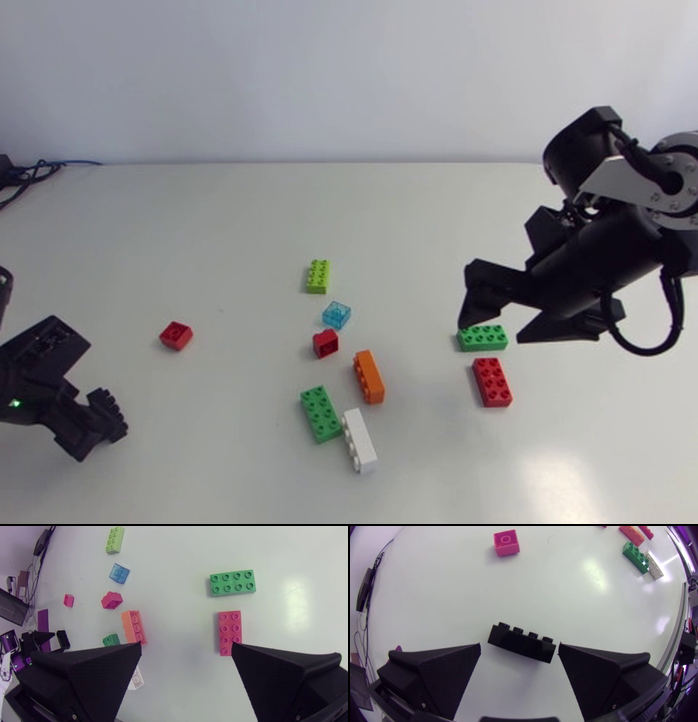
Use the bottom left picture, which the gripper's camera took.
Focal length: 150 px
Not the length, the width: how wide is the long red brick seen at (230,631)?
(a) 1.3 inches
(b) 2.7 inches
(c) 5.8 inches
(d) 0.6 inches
a
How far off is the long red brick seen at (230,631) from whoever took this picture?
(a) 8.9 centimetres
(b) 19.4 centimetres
b
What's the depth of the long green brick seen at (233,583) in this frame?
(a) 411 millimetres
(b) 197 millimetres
b
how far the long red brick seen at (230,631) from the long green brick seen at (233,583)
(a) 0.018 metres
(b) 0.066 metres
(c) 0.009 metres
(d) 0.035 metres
b
